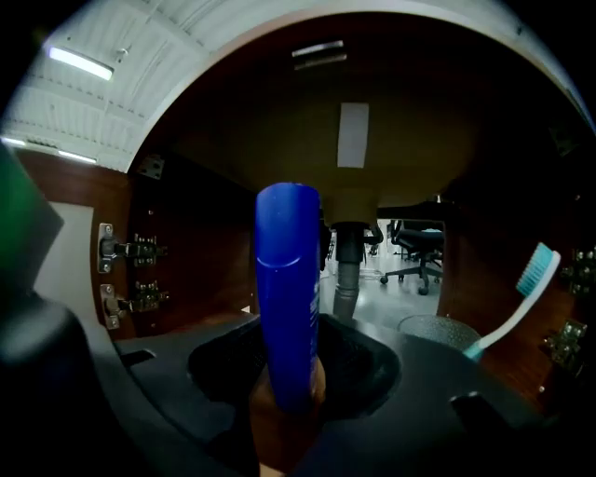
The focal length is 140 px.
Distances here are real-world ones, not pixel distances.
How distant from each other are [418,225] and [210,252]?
1.567m

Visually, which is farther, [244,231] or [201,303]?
[244,231]

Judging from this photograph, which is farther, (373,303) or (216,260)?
(373,303)

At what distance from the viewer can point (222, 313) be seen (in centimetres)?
29.9

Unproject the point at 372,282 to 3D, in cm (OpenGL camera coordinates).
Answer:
(64.4, -33.7, -111.2)

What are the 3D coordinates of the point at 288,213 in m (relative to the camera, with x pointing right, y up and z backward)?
(-0.005, 0.015, -0.068)

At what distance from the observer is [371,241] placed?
52.97 inches

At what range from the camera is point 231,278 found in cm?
34.8

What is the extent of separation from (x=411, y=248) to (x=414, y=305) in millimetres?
524

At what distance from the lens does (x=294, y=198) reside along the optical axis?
6.7 centimetres

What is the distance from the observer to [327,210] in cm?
17.8

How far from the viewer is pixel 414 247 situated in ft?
2.872

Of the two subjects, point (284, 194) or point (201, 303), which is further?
point (201, 303)

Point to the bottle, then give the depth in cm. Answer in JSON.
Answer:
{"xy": [289, 279], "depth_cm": 7.0}

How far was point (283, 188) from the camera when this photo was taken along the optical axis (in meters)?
0.068

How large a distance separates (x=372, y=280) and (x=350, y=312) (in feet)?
3.918

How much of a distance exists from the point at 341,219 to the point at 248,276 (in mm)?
348

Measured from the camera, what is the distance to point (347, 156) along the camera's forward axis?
111 millimetres
